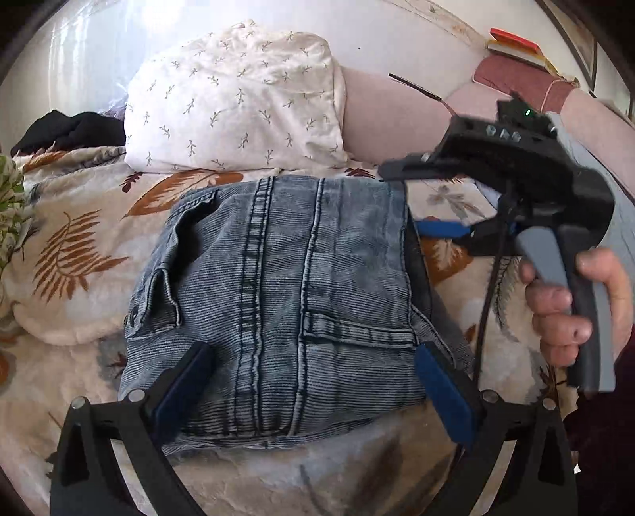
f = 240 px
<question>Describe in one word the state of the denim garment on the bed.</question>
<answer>Folded</answer>
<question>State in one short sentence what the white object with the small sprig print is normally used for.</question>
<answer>It is used to rest your head on.</answer>
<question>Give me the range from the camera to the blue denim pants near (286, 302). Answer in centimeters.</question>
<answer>About 12.0 centimetres</answer>
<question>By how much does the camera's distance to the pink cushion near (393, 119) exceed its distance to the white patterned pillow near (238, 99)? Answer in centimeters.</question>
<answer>About 16.7 centimetres</answer>
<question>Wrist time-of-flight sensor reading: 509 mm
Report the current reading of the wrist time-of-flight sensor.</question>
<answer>509 mm</answer>
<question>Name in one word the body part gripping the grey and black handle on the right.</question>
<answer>Hand</answer>
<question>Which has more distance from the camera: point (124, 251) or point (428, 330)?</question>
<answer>Point (124, 251)</answer>
